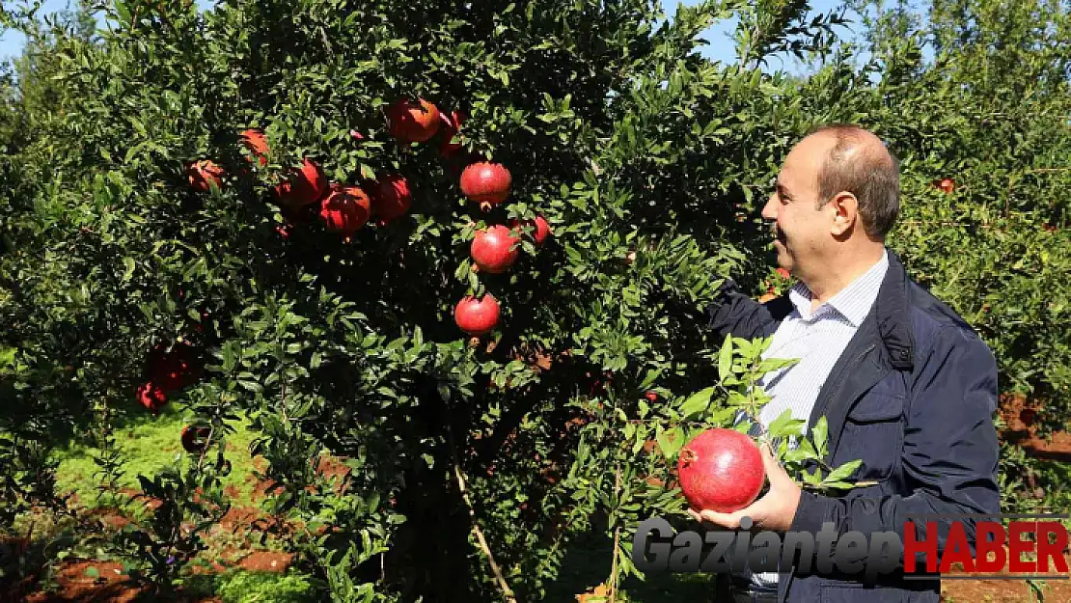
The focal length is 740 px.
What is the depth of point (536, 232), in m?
2.395
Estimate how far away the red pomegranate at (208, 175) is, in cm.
199.3
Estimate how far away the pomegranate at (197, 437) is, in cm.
237.1
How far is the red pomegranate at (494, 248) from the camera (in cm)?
236.5
